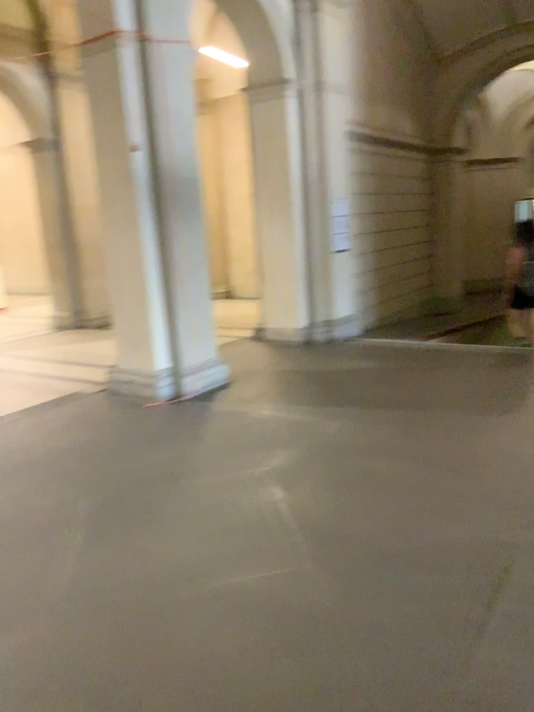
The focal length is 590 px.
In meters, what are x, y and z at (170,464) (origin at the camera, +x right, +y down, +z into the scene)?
(-0.66, 0.79, 4.04)

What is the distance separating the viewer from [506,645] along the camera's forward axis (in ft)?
7.07

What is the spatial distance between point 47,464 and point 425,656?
118 inches

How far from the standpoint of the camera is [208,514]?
10.8ft

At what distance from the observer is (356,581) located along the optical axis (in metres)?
2.59

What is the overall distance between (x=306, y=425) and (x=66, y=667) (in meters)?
2.69

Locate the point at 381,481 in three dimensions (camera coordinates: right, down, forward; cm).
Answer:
(69, 80, 357)

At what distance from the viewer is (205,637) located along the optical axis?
7.58ft

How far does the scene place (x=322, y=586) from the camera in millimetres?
2572

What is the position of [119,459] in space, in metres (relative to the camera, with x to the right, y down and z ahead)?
(-1.04, 0.79, 4.20)

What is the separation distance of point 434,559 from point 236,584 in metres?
0.91

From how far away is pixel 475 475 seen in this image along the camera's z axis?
355cm

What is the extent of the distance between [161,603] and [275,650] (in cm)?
59

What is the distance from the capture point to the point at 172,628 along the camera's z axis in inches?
93.4

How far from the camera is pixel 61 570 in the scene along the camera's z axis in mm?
2855

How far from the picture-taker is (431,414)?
15.3ft
